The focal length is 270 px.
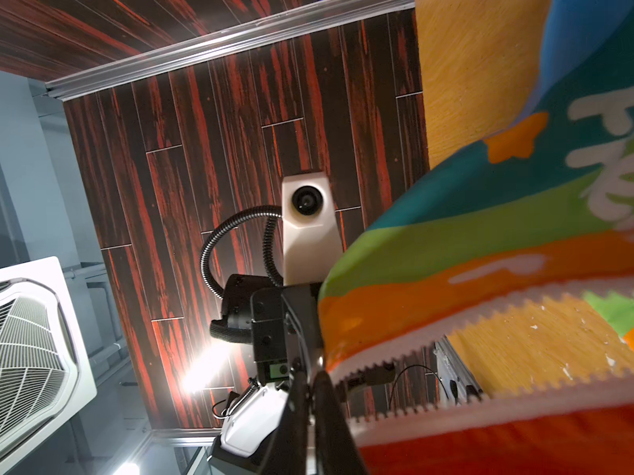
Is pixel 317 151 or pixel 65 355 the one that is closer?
pixel 317 151

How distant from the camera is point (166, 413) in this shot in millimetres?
863

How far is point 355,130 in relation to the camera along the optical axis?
0.662 m

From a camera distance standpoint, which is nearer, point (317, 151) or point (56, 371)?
point (317, 151)

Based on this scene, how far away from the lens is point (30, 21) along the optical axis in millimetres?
476

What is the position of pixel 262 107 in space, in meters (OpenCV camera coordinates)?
(-0.142, -0.315, 0.675)

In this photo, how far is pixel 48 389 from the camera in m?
1.598

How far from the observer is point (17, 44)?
20.78 inches

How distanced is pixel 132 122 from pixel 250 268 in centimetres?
50.3

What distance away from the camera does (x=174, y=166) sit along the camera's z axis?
723mm

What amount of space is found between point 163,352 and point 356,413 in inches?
24.67

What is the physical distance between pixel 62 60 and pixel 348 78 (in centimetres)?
68.8

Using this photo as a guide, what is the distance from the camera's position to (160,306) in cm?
79.9

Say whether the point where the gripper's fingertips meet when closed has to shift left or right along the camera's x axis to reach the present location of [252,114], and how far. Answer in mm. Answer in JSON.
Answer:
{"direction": "left", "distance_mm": 163}

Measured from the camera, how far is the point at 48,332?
1.624 meters

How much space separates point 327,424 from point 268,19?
0.752 meters

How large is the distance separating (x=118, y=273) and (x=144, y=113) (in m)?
0.456

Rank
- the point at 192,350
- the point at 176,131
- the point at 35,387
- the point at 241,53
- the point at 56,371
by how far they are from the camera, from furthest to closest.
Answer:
the point at 56,371
the point at 35,387
the point at 192,350
the point at 176,131
the point at 241,53

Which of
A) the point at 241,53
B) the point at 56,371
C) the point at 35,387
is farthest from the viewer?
the point at 56,371

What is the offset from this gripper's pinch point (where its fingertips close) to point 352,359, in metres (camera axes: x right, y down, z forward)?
(0.018, -0.006, 0.008)

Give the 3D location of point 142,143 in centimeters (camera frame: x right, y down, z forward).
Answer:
(-49.1, -24.8, 72.3)

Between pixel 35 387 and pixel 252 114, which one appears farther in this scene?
pixel 35 387

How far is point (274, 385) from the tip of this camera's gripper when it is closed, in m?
0.219

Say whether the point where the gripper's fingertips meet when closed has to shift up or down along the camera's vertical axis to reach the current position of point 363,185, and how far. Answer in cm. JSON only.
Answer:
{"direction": "up", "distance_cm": 17.5}

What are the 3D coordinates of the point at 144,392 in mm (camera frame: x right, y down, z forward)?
(-573, 482, 862)

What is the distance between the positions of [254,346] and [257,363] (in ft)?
0.047

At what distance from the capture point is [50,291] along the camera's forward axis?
65.81 inches
